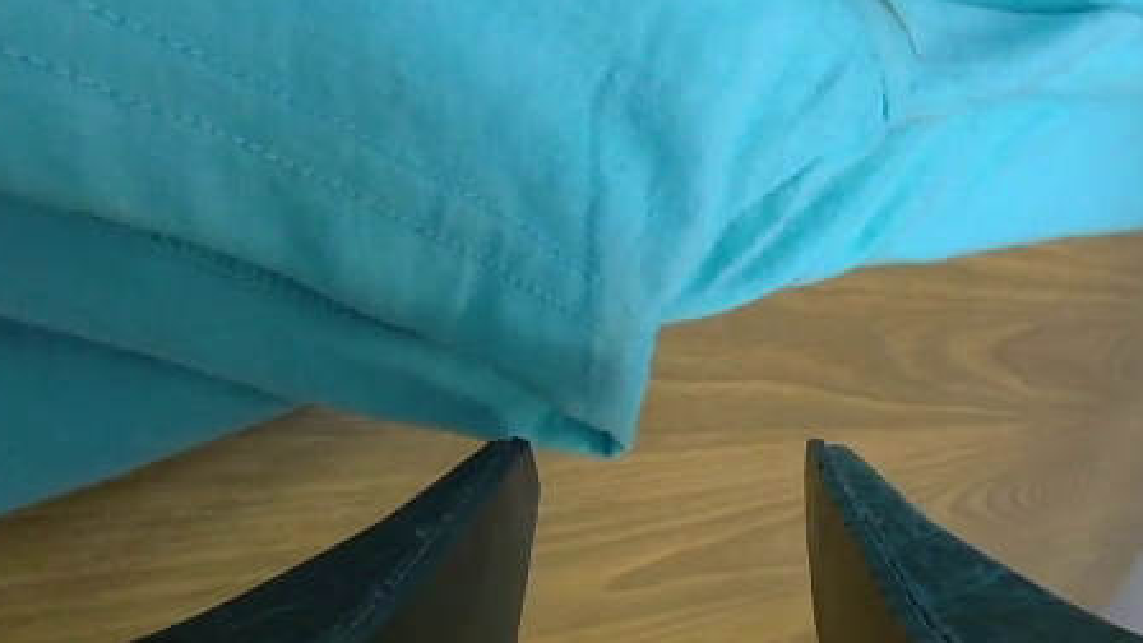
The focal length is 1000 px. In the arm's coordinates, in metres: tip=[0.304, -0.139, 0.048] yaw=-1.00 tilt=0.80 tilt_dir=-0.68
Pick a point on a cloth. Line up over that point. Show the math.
Cloth: at (371, 70)
Spot straight below the gripper: (619, 425)
Error right in the image: about -0.023 m
Error up in the image: about 0.062 m
Image right, in the arm's axes = (cos(yaw), sin(yaw)) = (cos(-1.00), sin(-1.00)) = (0.540, -0.841)
Image up, in the arm's axes = (-sin(yaw), cos(yaw)) = (0.841, 0.540)
Move = error right * image right + error up * image up = -0.023 * (0.540, -0.841) + 0.062 * (0.841, 0.540) = (0.040, 0.053) m
Target = tip + move = (0.304, -0.139) + (0.040, 0.053) = (0.344, -0.086) m
Length of the move = sqrt(0.040^2 + 0.053^2) = 0.066 m
Already lined up (within 0.02 m)? 0.066 >= 0.02, so no
